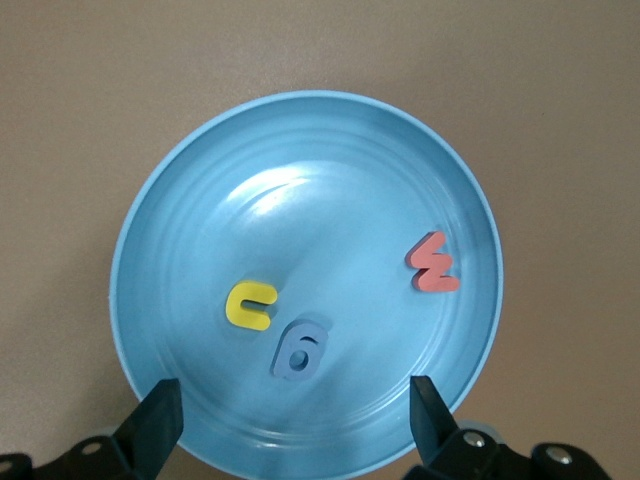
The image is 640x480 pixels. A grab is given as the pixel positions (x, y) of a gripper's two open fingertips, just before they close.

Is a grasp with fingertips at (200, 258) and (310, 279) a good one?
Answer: No

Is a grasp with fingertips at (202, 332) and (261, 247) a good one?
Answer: No

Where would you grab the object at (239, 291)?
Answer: [[205, 294], [291, 310]]

